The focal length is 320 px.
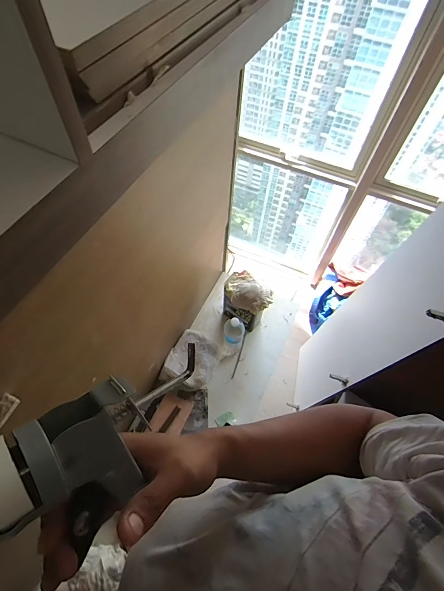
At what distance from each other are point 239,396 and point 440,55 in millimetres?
1401

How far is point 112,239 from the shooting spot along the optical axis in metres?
0.60

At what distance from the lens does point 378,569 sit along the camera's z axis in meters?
0.19

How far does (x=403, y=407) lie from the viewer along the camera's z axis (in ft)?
5.39

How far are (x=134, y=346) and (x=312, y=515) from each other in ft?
2.52

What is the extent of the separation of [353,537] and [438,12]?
148.6 centimetres

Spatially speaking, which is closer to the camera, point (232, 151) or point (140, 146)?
point (140, 146)

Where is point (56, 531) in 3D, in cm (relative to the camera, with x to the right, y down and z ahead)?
(-11.3, 16.2, 22.0)

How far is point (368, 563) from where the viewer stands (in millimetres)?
194

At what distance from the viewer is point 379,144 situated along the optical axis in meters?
1.48

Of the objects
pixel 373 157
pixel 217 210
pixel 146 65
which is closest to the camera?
pixel 146 65

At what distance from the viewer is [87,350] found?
2.277 ft

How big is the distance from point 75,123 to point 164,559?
44.7cm

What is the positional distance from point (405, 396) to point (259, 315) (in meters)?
0.85

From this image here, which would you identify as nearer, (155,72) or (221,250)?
(155,72)

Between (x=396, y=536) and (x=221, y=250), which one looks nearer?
(x=396, y=536)

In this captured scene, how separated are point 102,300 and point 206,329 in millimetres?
793

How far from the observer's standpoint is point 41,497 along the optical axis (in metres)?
0.17

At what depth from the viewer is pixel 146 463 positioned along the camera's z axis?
0.26m

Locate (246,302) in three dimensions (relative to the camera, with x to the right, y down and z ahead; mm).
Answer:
(93, 25, 1208)

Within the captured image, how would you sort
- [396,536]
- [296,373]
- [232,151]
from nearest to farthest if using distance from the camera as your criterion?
[396,536] < [232,151] < [296,373]

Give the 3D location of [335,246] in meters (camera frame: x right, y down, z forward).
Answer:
(0.752, -0.328, 2.134)

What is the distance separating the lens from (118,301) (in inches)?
29.40
